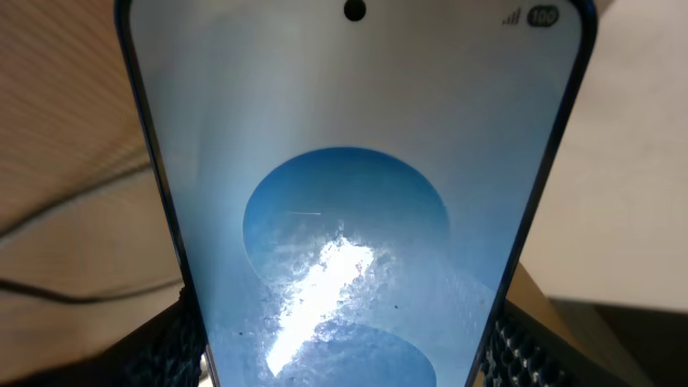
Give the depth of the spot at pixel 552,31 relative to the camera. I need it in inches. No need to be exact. Approx. 2 inches.
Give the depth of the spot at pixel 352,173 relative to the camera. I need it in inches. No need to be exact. Approx. 3 inches.
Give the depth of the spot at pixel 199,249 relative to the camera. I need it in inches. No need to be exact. Approx. 3 inches.
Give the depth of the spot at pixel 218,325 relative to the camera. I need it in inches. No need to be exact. Approx. 3 inches.
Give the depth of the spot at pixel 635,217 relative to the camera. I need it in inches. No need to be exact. Approx. 18 inches.
